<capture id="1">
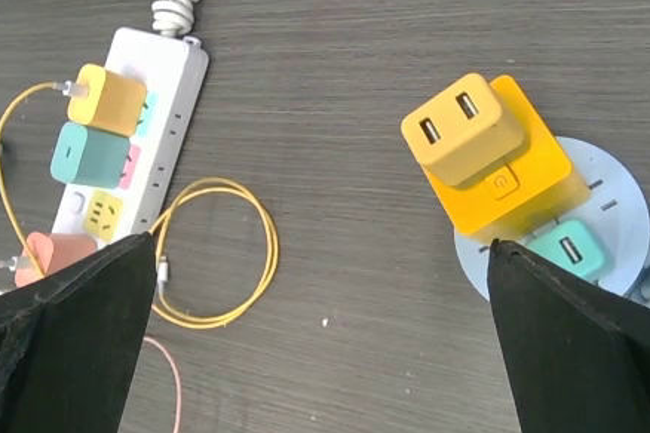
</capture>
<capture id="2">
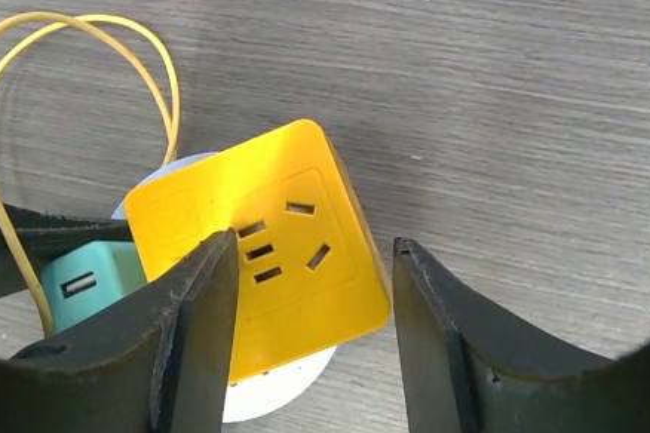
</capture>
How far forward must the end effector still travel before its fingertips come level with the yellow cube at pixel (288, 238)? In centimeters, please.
0.5
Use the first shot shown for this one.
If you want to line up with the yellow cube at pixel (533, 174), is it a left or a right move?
right
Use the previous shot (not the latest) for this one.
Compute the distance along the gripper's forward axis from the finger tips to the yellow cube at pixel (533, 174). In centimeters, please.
8.6
